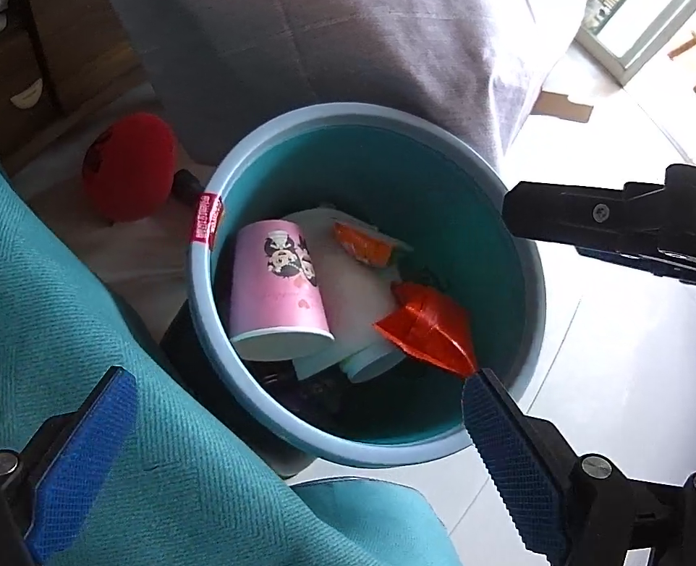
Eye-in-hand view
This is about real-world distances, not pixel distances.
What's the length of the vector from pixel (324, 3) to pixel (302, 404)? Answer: 29.7 cm
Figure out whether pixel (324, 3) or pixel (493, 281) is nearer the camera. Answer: pixel (324, 3)
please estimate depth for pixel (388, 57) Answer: 29.0 cm
